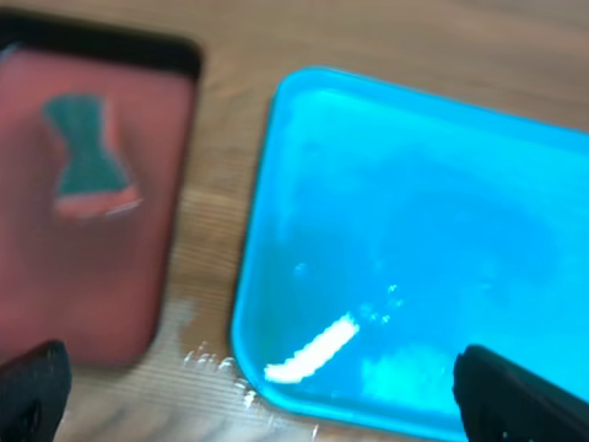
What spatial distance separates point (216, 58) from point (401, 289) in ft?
0.888

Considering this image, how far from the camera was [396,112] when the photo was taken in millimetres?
395

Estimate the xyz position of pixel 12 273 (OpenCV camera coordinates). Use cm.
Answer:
(-18.0, 3.3, 24.0)

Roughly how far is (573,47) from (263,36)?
1.331ft

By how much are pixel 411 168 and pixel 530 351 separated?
0.169 metres

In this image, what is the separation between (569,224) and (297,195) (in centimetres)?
25.2

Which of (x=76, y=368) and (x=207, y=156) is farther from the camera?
(x=207, y=156)

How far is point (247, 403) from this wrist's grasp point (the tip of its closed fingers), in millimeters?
169

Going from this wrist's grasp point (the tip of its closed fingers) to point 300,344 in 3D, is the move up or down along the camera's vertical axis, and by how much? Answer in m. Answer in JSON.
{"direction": "down", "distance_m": 0.048}

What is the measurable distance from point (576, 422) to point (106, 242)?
10.46 inches

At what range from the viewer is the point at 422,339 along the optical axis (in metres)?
0.288

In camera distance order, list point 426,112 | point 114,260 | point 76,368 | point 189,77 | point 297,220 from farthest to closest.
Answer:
point 426,112, point 189,77, point 297,220, point 114,260, point 76,368

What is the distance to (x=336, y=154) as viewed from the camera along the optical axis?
1.151 ft

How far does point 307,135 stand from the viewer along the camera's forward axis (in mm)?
353

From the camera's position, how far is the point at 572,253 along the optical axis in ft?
1.178

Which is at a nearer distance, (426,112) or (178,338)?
(178,338)

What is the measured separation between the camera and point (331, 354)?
26.7cm

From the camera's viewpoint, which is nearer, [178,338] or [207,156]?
[178,338]

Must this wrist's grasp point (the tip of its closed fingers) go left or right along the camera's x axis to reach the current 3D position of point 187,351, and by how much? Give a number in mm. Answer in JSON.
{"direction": "left", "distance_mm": 60}

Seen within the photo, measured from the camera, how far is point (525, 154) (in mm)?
408

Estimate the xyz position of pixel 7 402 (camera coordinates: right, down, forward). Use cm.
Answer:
(-5.3, 3.3, 6.9)

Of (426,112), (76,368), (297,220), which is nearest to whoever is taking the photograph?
(76,368)

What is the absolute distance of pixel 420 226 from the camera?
334 millimetres

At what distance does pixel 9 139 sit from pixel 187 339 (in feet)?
0.668

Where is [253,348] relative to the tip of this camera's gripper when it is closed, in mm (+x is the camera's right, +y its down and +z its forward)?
(-18, 47, 159)

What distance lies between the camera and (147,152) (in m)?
0.307

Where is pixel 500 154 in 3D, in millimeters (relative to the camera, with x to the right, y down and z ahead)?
(197, -64, 398)
